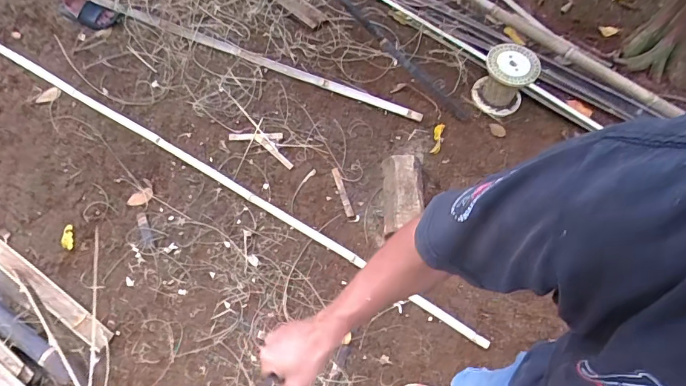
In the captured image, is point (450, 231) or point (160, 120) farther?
point (160, 120)

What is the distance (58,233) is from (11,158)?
414 millimetres

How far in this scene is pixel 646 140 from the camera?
22.9cm

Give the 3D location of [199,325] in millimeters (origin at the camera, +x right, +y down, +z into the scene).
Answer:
(-459, 426, 1397)

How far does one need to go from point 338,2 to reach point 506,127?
84.4cm

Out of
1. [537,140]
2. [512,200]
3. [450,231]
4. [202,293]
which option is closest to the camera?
[512,200]

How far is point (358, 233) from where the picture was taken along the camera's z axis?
5.006 feet

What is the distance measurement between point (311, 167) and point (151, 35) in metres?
0.95

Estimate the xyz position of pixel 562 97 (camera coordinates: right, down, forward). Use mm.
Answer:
(810, -352, 1609)

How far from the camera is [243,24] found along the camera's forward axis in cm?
188.8

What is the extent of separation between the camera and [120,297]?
1430 millimetres

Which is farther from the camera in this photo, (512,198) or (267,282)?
(267,282)

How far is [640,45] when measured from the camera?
5.224 feet

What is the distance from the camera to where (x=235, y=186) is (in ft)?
5.21

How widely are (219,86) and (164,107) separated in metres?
0.23

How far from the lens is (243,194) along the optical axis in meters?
1.58

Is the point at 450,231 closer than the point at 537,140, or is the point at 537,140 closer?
the point at 450,231

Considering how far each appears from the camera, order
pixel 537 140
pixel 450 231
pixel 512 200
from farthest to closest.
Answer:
pixel 537 140 > pixel 450 231 > pixel 512 200

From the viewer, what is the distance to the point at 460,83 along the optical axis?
166.2 cm

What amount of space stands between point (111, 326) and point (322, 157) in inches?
35.61

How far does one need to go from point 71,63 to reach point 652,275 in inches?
83.89

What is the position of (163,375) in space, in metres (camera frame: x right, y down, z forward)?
(-0.552, 0.559, 1.336)

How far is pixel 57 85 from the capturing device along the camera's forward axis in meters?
1.77
